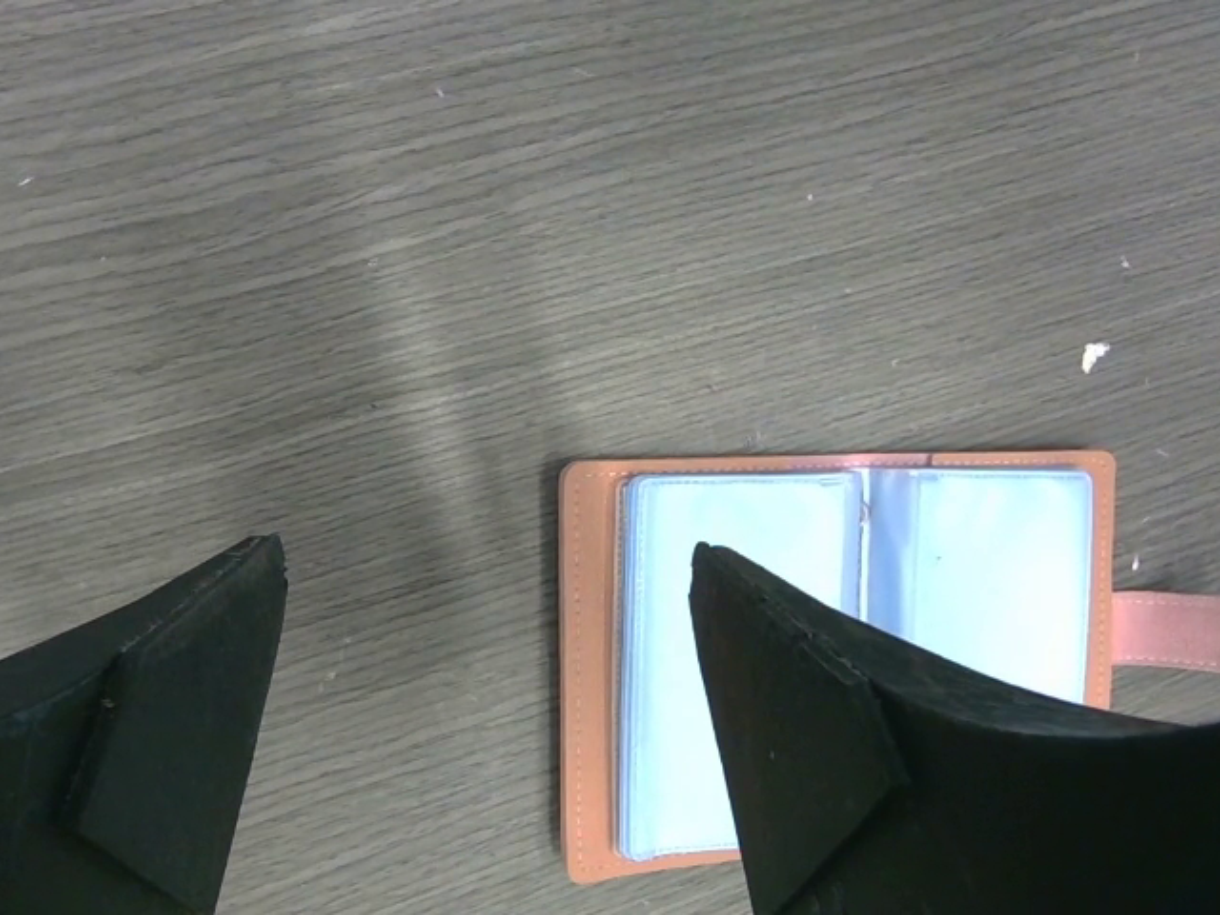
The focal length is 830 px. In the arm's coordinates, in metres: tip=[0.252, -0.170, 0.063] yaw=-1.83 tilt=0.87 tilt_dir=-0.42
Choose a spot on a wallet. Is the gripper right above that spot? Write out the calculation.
Wallet: pixel (952, 544)
Going straight down, the gripper lands at: (445, 531)
Offset right in the picture ≈ 0.133 m
Offset up in the picture ≈ -0.005 m
Picture right, in the arm's axes = (cos(yaw), sin(yaw)) = (cos(-1.83), sin(-1.83)) = (-0.256, -0.967)
Picture up, in the arm's axes = (-sin(yaw), cos(yaw)) = (0.967, -0.256)
Move = offset right × picture right + offset up × picture up = 0.133 × (-0.256, -0.967) + (-0.005) × (0.967, -0.256) = (-0.039, -0.127) m
Goal = tip + move = (0.252, -0.170) + (-0.039, -0.127) = (0.213, -0.297) m
Distance to move = √((-0.039)² + (-0.127)²) = 0.133 m
Lined up (within 0.02 m)? 0.133 ≥ 0.02, so no
